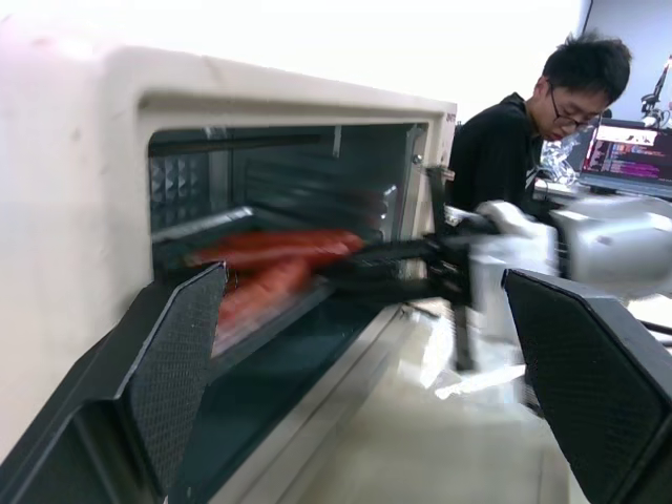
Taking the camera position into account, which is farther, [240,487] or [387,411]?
[387,411]

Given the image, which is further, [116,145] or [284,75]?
[284,75]

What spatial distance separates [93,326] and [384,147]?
26.9cm

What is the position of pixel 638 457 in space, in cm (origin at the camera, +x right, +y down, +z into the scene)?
(4.5, 3.0, 6.0)

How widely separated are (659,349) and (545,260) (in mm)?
160

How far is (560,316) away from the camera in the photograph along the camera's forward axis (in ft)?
0.259

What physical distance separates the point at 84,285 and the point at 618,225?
24.1cm

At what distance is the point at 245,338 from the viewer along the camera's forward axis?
0.629ft

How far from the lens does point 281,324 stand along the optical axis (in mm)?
217

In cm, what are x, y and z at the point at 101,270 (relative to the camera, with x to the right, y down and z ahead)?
(-4.8, 0.3, 8.4)

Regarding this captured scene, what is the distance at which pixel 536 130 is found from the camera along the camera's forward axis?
109.3cm

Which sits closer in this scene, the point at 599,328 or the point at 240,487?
the point at 599,328

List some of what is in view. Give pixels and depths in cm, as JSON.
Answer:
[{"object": "person", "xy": [525, 126], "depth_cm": 105.1}]

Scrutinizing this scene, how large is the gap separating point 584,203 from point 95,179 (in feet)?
0.805

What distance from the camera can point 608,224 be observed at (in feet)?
0.714

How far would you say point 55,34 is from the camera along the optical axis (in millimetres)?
73

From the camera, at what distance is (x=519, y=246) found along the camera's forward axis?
0.211 metres

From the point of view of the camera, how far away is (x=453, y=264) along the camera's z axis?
0.226m
